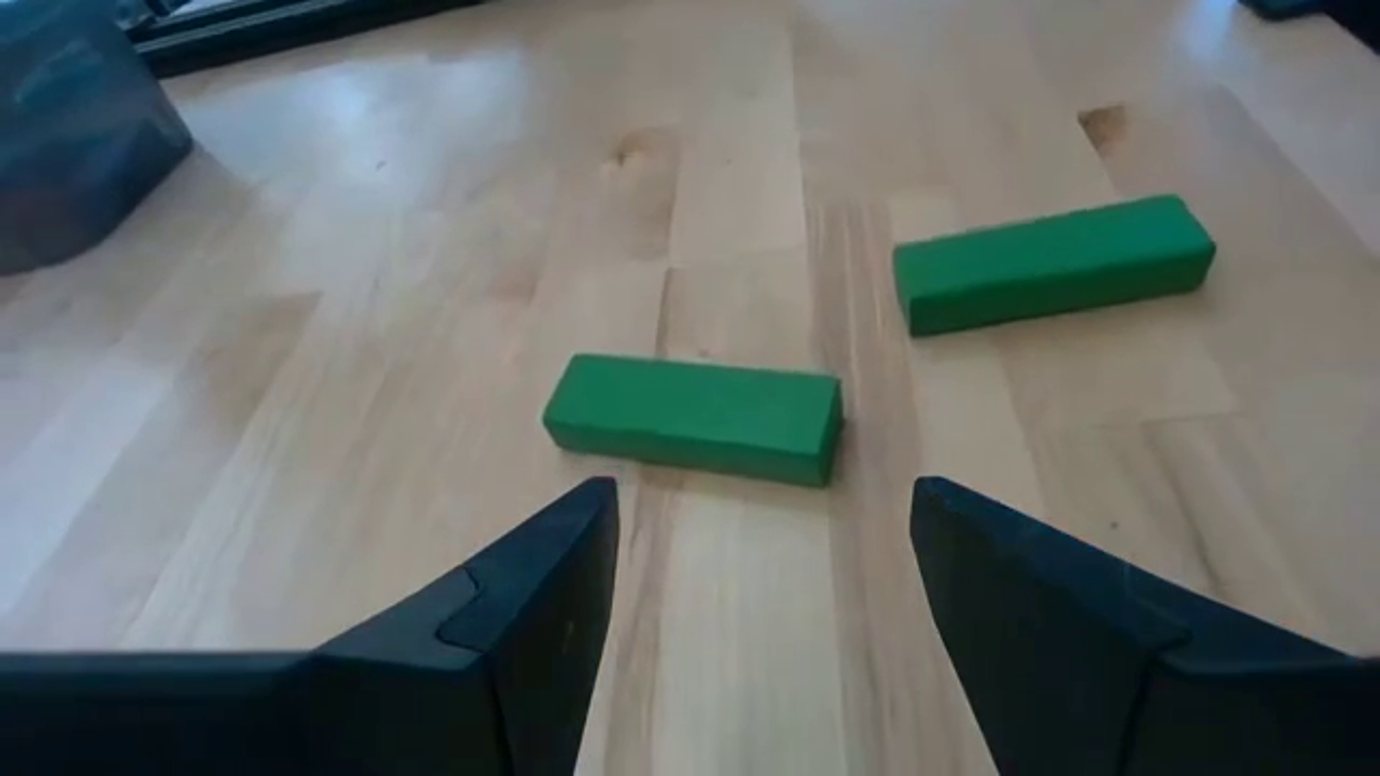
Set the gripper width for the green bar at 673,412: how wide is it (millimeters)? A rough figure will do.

26 millimetres

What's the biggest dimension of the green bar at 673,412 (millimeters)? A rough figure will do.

76 millimetres

